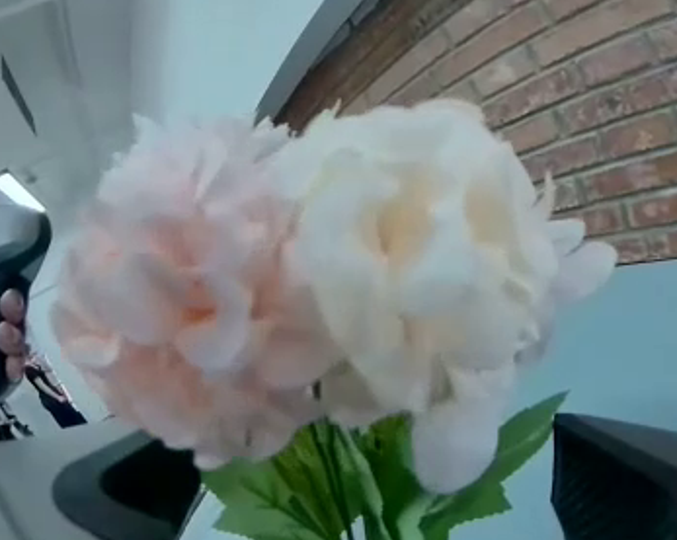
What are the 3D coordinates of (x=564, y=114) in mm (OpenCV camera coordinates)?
(352, -252, 357)

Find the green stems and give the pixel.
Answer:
[336,509]

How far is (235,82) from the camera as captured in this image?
2.694 ft

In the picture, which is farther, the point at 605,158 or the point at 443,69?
the point at 443,69

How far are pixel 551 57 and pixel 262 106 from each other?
0.728 metres

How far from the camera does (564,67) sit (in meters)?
0.324

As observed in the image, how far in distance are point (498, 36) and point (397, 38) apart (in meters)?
0.221

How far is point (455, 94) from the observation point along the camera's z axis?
48.8cm

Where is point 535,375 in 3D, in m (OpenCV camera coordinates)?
(0.230, 0.125, 0.291)

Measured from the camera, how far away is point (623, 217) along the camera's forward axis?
0.345 meters

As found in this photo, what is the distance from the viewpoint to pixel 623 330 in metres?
0.261

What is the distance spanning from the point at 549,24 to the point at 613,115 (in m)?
0.173

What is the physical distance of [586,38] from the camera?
0.278 m

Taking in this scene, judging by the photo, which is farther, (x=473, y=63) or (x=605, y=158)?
(x=473, y=63)

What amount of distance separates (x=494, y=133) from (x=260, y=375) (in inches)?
22.37

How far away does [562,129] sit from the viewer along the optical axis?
0.371 m

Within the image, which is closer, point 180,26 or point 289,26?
point 289,26

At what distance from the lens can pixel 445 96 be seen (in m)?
0.504
